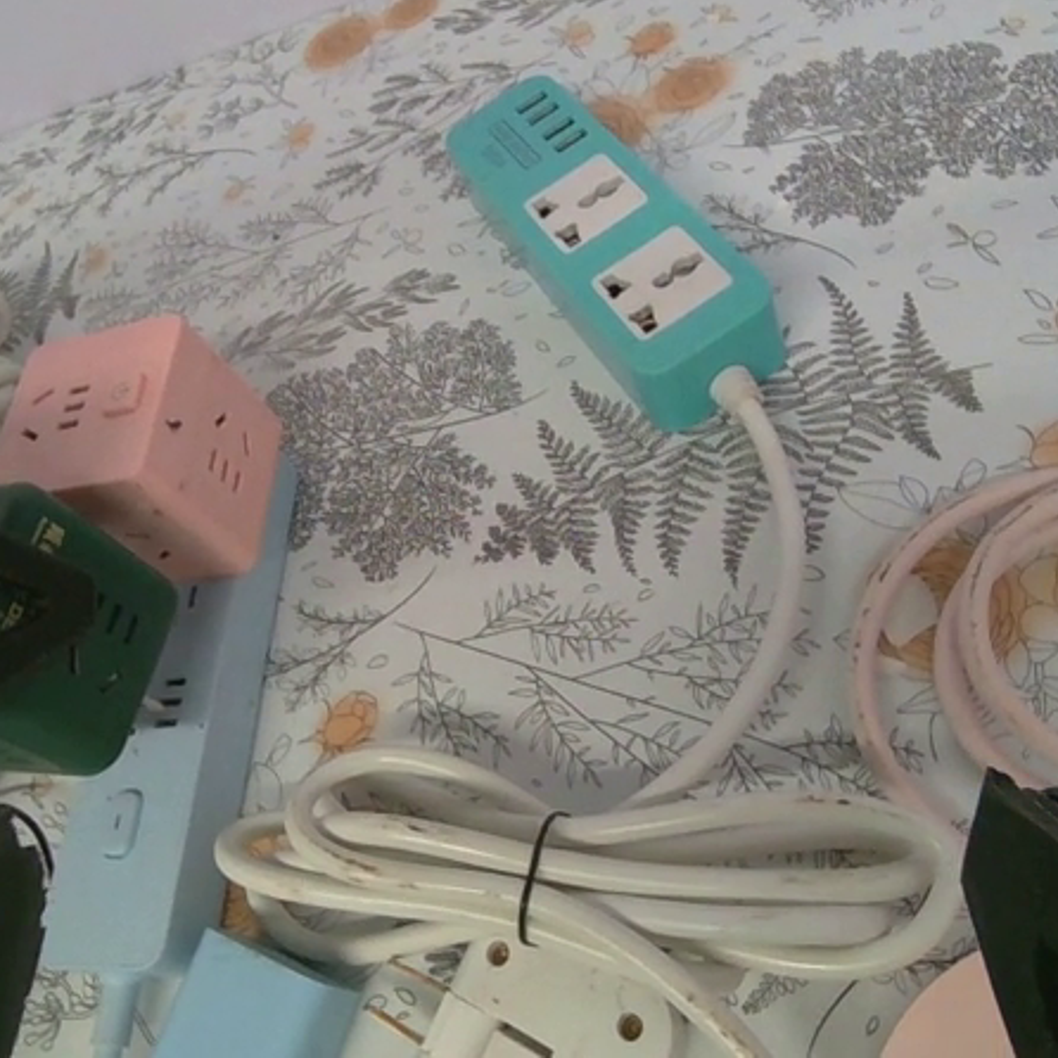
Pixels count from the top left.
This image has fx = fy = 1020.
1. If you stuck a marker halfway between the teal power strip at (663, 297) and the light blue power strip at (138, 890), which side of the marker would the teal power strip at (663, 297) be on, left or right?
right
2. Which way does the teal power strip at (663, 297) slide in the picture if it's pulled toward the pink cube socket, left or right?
left
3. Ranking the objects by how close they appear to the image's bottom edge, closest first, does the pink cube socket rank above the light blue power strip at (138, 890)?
no
